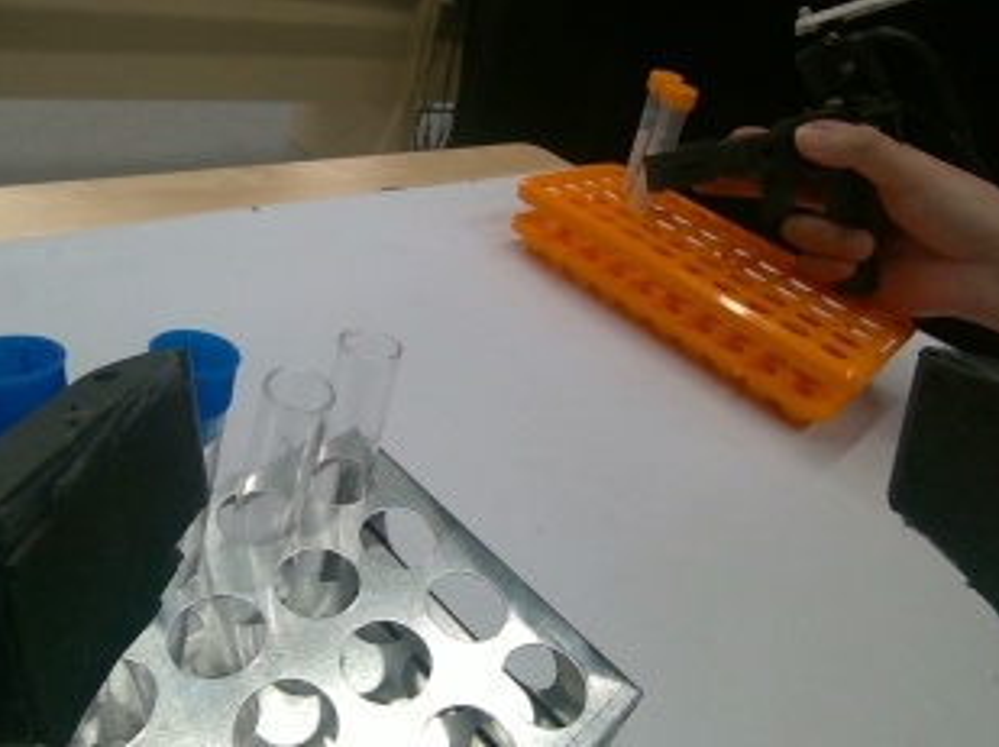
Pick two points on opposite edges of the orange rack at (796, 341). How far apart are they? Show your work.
Real size ~ 23.4 cm
Opposite edges: (522, 188), (867, 379)
Size in pixels = sqrt((867 - 522)**2 + (379 - 188)**2) = 394 px
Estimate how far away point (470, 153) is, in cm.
69.1
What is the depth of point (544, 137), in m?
1.505
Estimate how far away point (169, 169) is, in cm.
193.2
